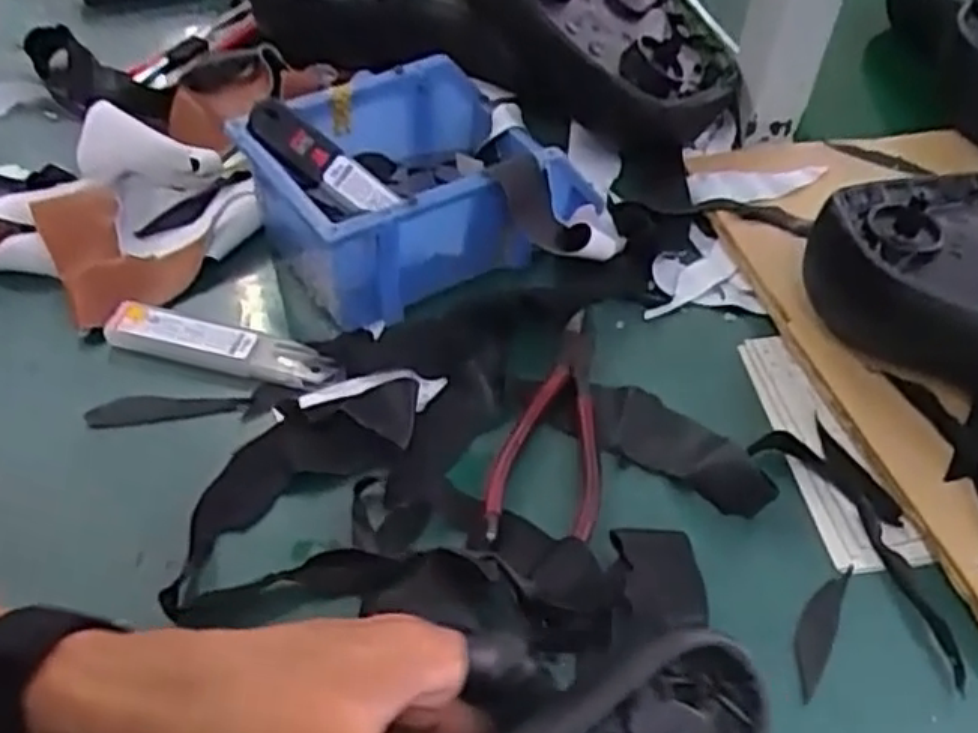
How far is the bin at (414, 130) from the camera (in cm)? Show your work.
Edge pixels: (294, 271), (563, 153)
Actual span ≈ 16.8 cm
Span in the image = √((563 - 294)² + (271 - 153)²) = 294 px
Focal length ≈ 900 px
Distance from the camera = focal length × actual span / span in the image = 900 × 16.8 / 294 = 51.4 cm
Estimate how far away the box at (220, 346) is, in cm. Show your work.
Edge pixels: (108, 321), (339, 376)
Actual span ≈ 12.4 cm
Span in the image = √((339 - 108)² + (376 - 321)²) = 237 px
Distance from the camera = focal length × actual span / span in the image = 900 × 12.4 / 237 = 47.1 cm
